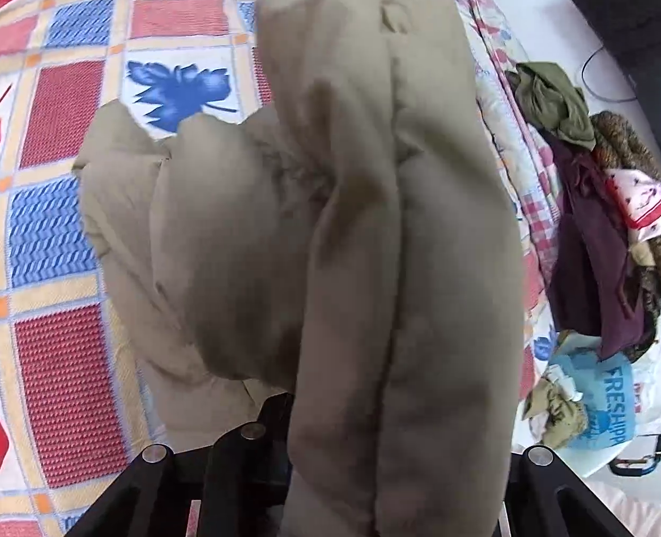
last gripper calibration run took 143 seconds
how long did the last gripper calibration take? 143 seconds
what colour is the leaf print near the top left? blue
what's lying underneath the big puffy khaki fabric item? a patchwork-patterned cloth
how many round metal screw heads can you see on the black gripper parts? There are three round screw heads visible.
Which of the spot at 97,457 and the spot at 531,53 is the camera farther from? the spot at 531,53
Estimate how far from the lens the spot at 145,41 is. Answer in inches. approx. 12.1 inches
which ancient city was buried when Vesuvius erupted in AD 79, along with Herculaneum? Pompeii was buried in that eruption.
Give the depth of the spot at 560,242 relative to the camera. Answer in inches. approx. 22.2 inches
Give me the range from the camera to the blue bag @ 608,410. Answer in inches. approx. 22.7 inches
